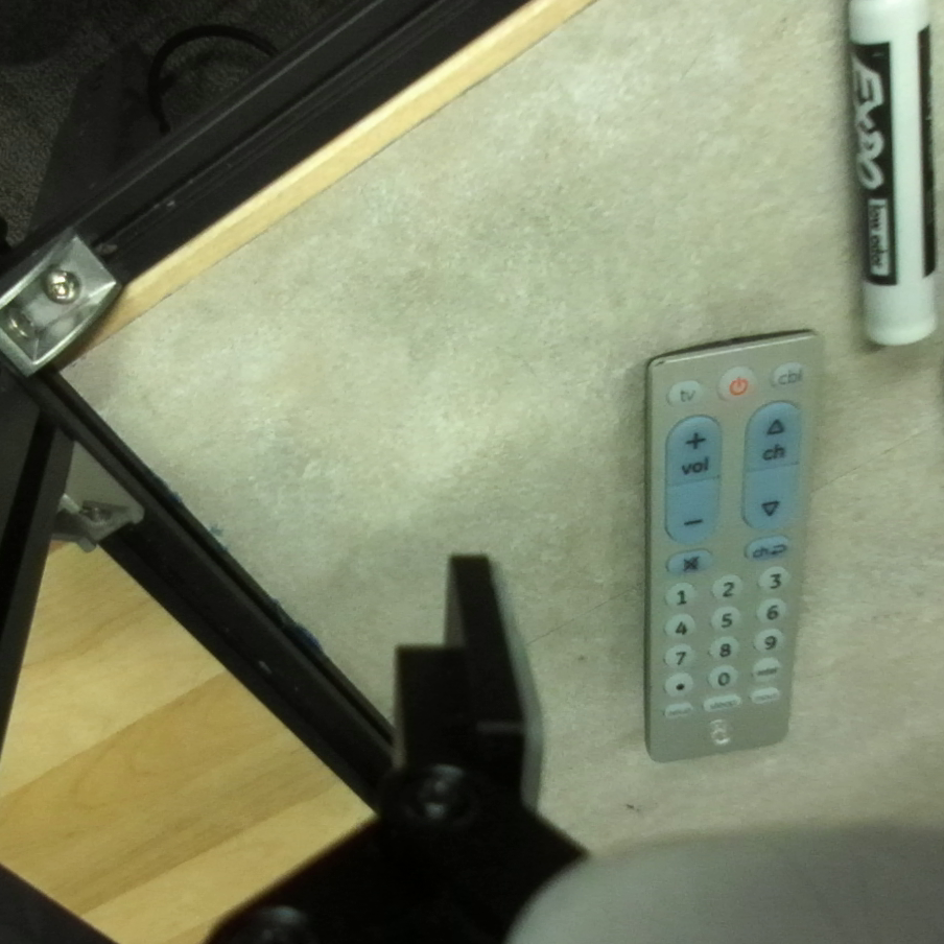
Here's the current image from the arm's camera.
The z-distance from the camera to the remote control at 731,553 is 33.7 cm.
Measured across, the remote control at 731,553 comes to 4.9 cm.
